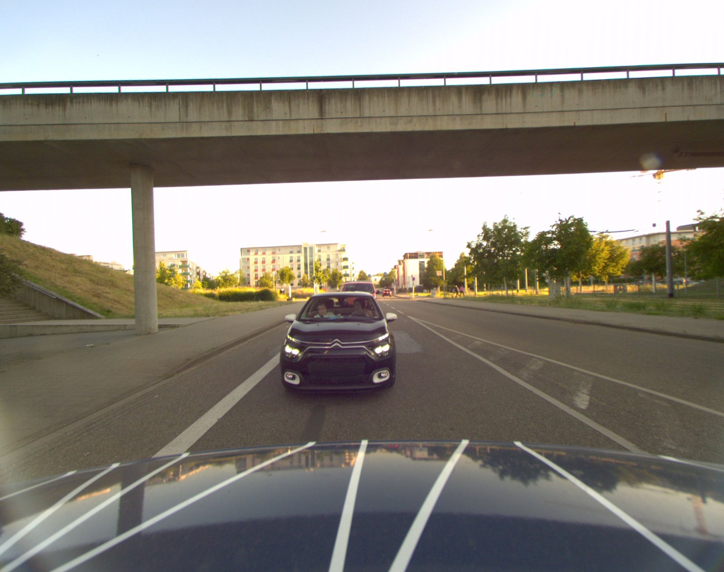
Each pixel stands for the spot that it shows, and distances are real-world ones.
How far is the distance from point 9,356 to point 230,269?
68.0m

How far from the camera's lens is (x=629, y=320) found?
12110 mm

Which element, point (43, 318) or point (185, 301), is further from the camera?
point (185, 301)

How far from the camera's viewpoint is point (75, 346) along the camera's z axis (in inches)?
349

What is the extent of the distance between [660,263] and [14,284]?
44.4 metres

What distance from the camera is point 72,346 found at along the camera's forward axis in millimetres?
8817

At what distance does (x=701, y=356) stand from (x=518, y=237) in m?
20.1

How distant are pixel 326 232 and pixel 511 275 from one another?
70.5 ft

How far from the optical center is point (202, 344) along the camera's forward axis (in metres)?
8.55

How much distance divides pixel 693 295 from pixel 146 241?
3755cm

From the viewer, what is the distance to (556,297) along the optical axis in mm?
20367

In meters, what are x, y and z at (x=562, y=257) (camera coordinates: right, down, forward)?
(12.94, -1.81, 19.04)

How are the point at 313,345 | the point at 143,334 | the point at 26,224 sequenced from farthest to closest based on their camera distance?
the point at 26,224
the point at 143,334
the point at 313,345

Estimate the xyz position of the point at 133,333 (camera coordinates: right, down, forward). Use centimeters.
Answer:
(-848, 178, 1118)

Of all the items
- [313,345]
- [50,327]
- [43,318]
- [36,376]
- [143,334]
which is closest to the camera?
[313,345]

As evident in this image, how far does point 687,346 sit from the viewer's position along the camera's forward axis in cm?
769

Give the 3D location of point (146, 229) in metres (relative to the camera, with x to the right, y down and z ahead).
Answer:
(-7.00, -1.82, 9.82)

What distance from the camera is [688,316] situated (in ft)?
39.6

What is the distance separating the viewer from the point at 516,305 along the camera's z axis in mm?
21254

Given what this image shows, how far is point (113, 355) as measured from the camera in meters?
7.31

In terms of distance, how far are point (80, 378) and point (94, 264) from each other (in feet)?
79.2

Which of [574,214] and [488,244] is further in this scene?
[488,244]
